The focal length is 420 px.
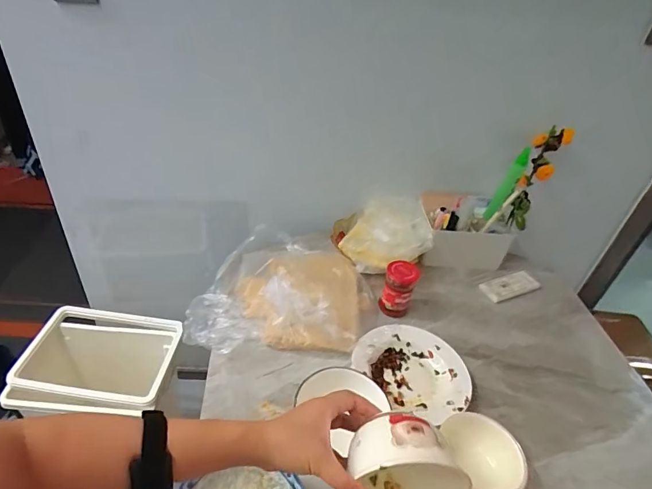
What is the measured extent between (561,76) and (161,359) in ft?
4.204

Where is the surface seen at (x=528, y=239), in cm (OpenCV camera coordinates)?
(60.1, -1.5, 130.3)

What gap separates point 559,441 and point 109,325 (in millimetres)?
1065

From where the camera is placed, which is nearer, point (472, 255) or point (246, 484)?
point (246, 484)

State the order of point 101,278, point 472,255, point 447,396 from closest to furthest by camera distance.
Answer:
point 447,396, point 472,255, point 101,278

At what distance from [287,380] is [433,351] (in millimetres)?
290

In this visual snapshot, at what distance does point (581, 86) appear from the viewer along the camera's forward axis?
3.500 feet

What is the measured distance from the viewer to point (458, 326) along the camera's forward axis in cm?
92.9

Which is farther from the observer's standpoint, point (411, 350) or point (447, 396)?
point (411, 350)

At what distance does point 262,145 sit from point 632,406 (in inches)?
35.72

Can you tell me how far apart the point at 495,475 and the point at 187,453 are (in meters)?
0.468

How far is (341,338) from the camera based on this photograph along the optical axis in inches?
31.71

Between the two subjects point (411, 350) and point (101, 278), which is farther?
point (101, 278)

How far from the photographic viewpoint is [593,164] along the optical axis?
1161mm

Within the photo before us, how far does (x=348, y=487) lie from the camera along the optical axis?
0.391 m

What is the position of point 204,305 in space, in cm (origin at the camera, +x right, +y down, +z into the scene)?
(-26.1, 13.1, 87.3)

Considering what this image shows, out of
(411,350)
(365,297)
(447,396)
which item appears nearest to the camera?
(447,396)

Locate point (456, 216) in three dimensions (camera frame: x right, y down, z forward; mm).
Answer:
(301, -65, 999)

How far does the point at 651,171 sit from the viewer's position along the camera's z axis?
3.670 ft

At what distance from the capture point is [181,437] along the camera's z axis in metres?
0.378

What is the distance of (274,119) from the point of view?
2.957 feet

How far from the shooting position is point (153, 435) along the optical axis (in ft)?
1.230

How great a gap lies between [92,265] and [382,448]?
3.631 feet
